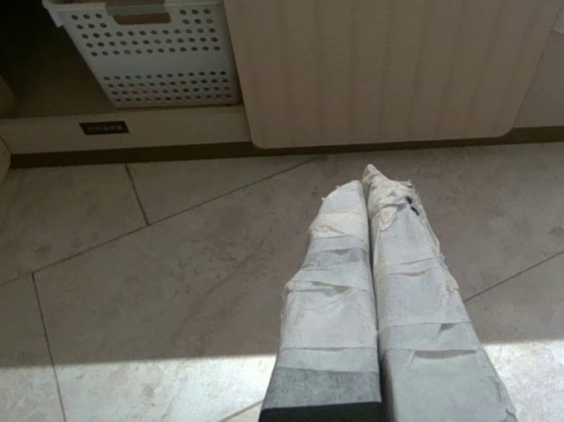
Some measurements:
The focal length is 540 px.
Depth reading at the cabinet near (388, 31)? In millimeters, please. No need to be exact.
679 mm

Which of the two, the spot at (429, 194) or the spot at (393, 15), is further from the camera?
The spot at (429, 194)

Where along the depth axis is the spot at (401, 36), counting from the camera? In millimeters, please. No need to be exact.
686 mm

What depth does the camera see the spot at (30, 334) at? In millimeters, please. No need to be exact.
792 mm

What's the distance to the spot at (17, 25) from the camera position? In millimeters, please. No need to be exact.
1062 mm

